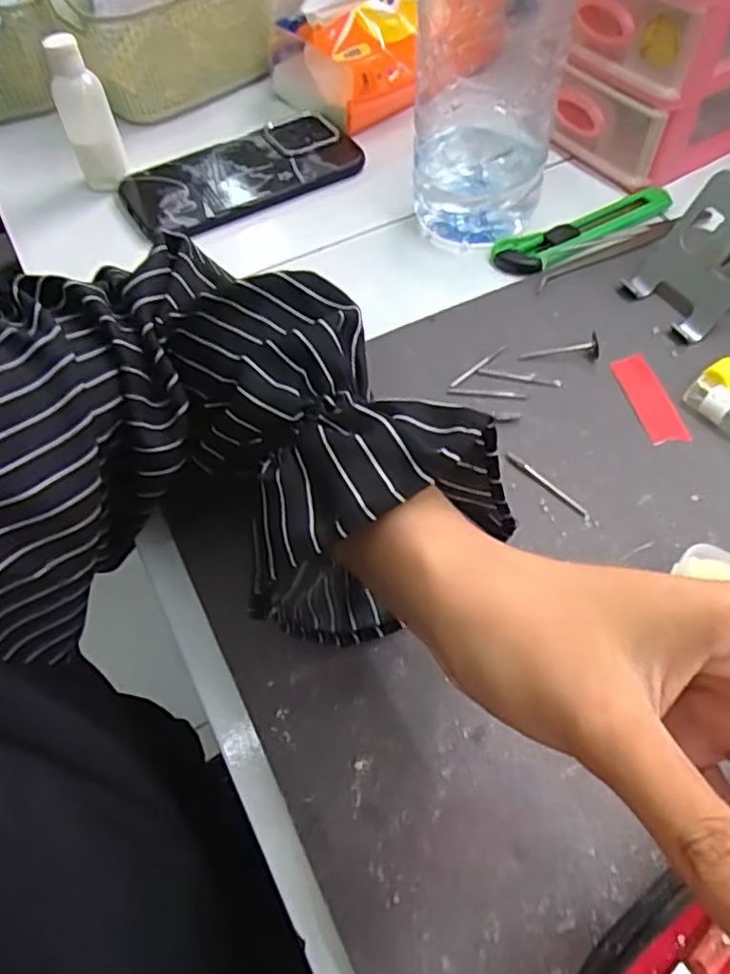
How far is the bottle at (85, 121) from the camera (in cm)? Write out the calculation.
Edges: (55, 32), (114, 190)
Real size across the view ~ 11.6 cm
Size in the image = sqrt((114 - 55)**2 + (190 - 32)**2) = 169 px
Focal length ~ 690 px
Depth = focal length * real size / size in the image = 690 * 11.6 / 169 = 47.4 cm
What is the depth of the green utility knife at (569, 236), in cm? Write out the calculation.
Edges: (493, 266), (672, 200)
Real size across the view ~ 12.7 cm
Size in the image = sqrt((672 - 493)**2 + (266 - 200)**2) = 191 px
Depth = focal length * real size / size in the image = 690 * 12.7 / 191 = 45.9 cm
